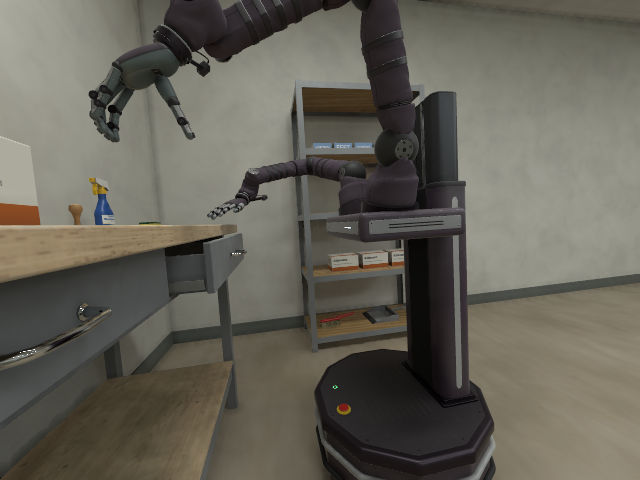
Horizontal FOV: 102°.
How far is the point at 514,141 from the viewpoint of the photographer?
2.50 metres

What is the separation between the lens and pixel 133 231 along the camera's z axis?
1.086 feet

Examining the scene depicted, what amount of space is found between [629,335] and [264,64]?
3259mm

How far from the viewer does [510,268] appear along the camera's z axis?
2577 millimetres

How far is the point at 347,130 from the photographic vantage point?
7.204 ft

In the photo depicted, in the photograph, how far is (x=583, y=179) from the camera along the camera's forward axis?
2.68 metres

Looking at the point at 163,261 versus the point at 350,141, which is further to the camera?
the point at 350,141

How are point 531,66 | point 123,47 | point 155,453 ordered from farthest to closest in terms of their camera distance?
point 531,66 → point 123,47 → point 155,453

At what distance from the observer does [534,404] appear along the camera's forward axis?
1.18m

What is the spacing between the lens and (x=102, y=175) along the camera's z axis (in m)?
1.33

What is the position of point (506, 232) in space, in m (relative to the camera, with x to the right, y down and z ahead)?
(1.835, -0.074, 2.544)

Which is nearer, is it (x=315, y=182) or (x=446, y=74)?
(x=315, y=182)

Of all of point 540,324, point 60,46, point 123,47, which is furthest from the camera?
point 540,324

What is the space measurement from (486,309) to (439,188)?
6.824 feet

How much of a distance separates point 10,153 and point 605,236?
13.861 feet

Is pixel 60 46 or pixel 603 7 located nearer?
pixel 60 46

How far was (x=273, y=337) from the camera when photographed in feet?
6.71

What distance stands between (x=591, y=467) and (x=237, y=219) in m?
2.20

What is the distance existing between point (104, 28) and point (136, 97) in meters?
0.38

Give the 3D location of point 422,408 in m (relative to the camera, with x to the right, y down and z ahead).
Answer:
(0.338, 0.555, 0.852)

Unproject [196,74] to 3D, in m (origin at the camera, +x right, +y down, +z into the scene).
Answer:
(-0.936, -1.254, 1.959)

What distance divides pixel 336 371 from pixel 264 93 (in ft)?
6.69

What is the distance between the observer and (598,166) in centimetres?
270.2
